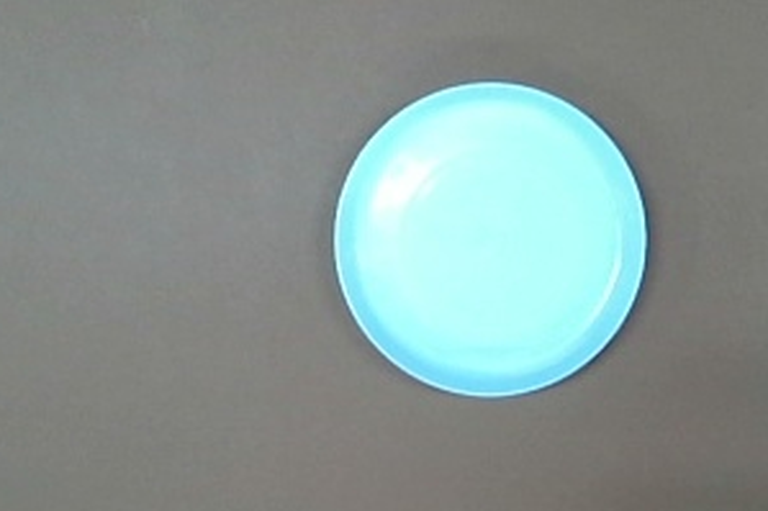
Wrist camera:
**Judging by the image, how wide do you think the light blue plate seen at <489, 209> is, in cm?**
18.6 centimetres

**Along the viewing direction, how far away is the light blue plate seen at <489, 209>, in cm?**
60.2 centimetres

